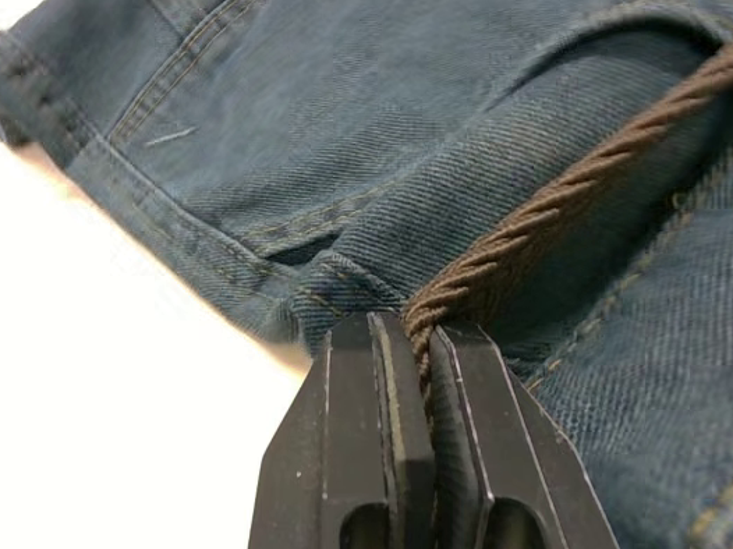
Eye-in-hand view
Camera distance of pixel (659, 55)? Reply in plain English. 10.3 cm from the camera.
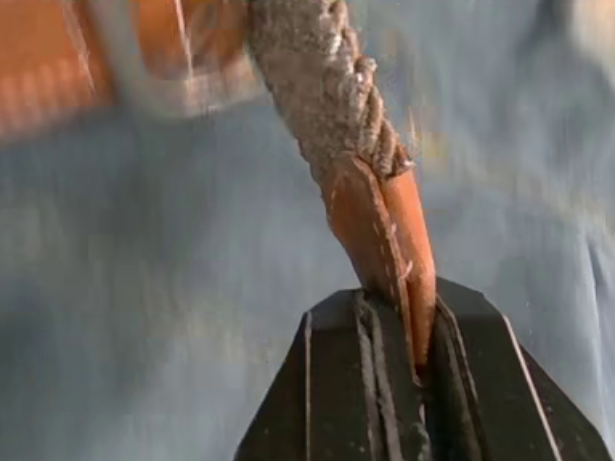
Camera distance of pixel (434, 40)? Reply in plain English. 24.3 cm from the camera.
